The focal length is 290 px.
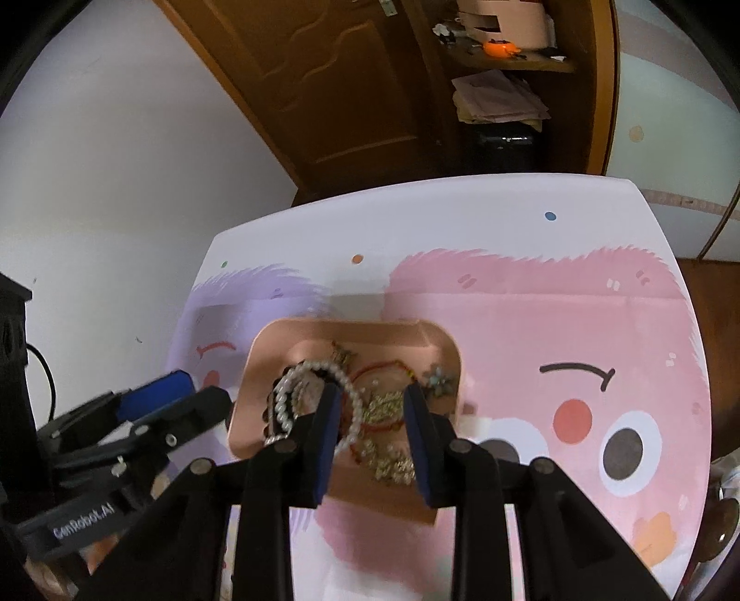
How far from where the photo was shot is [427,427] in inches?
3.53

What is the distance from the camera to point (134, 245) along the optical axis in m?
0.62

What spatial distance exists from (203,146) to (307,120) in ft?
1.68

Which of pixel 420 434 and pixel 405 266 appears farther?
pixel 405 266

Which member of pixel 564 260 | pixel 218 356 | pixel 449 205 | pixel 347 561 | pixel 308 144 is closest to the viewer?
pixel 347 561

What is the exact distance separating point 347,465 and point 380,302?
0.15 m

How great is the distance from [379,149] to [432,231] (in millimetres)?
1206

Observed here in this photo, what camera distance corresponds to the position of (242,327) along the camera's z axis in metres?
0.31

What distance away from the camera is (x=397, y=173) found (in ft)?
4.37

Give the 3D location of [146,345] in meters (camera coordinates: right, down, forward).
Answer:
(-0.689, 0.083, 0.666)

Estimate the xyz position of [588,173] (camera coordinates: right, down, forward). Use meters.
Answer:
(0.560, -0.372, 0.492)

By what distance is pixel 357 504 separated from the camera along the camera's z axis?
0.15m

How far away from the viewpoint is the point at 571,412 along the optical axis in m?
0.16

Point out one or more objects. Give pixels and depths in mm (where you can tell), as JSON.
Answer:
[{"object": "white pearl bracelet", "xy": [319, 370]}, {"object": "pink tray", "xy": [273, 351], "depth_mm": 254}, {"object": "red cord bangle", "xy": [384, 370]}]

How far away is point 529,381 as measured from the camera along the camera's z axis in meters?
0.19

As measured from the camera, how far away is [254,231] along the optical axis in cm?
39.2

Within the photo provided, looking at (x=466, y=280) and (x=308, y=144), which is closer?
(x=466, y=280)

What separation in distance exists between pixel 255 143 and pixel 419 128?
793 mm
